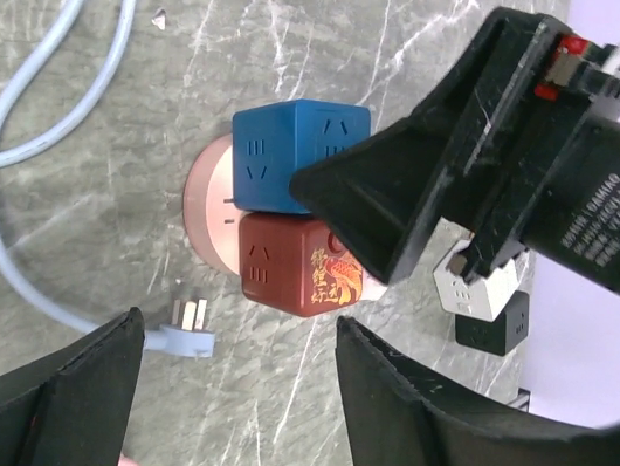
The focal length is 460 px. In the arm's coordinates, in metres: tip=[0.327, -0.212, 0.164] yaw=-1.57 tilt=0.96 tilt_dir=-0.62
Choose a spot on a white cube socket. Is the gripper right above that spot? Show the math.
White cube socket: at (483, 299)
Going straight down, the gripper lands at: (82, 268)
Gap right in the picture ≈ 0.382 m
Gap up in the picture ≈ -0.059 m
Picture right, in the arm's axes = (cos(yaw), sin(yaw)) = (cos(-1.57), sin(-1.57)) = (0.001, -1.000)
Picture up, in the arm's axes = (-sin(yaw), cos(yaw)) = (1.000, 0.001)
Move = gap right * picture right + gap up * picture up = 0.382 * (0.001, -1.000) + (-0.059) * (1.000, 0.001) = (-0.059, -0.382) m
Goal = tip + move = (0.327, -0.212) + (-0.059, -0.382) = (0.268, -0.594) m
Length of the move = sqrt((-0.059)^2 + (-0.382)^2) = 0.387 m
Lined up (within 0.02 m)? 0.387 >= 0.02, so no
